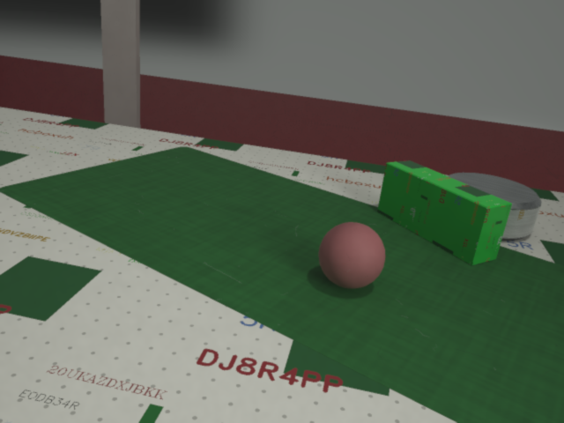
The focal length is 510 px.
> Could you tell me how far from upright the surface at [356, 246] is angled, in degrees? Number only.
42
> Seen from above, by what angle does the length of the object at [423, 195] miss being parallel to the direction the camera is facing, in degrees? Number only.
34
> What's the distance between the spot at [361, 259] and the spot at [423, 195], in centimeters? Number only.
13.1
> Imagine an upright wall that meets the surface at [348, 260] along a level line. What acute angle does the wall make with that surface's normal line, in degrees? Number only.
73
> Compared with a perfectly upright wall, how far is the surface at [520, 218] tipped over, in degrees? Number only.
0
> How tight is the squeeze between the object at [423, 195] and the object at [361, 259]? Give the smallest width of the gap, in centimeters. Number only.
8.5
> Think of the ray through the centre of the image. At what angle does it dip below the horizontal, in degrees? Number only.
22
